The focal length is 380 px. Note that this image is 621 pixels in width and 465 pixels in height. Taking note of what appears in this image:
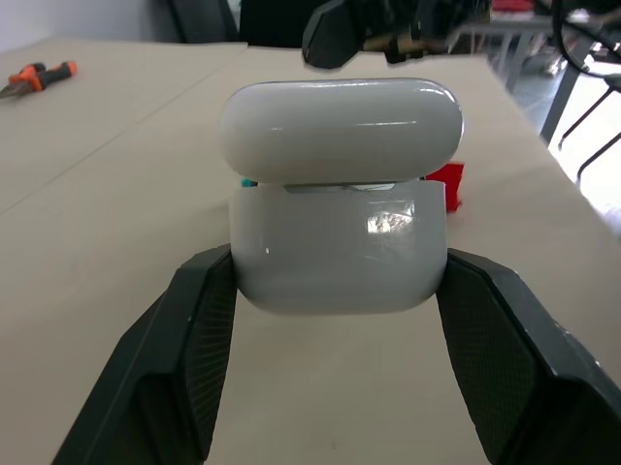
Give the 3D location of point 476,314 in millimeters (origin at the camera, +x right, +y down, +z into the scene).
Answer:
(33, 16, 74)

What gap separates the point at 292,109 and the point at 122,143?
36.2 cm

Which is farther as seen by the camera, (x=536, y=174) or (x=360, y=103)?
(x=536, y=174)

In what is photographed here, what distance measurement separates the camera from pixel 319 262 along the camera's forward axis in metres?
0.085

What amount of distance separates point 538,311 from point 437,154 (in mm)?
36

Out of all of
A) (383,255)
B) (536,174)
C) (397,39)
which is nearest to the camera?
(383,255)

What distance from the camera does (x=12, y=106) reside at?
0.473 m

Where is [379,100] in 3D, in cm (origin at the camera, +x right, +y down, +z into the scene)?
(1.4, -2.7, 7.7)

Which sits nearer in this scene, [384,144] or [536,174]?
[384,144]

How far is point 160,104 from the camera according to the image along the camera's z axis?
46.2 centimetres

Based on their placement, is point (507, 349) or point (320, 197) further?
point (320, 197)

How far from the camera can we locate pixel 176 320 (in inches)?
2.55

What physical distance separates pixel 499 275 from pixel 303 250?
40 mm

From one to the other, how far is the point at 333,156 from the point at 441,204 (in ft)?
0.095

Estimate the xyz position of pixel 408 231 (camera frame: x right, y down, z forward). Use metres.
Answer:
(0.022, -0.001, 0.086)

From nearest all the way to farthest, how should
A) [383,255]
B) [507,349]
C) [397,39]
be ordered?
[507,349], [383,255], [397,39]

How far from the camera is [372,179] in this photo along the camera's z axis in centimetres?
8.3

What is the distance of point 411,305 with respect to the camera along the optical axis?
3.51 inches

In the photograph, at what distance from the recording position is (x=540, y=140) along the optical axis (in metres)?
0.377

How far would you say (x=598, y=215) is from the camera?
27.5 centimetres

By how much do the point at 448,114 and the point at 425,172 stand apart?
0.013 metres

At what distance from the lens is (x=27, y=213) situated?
0.292 metres

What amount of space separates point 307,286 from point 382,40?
0.184 m
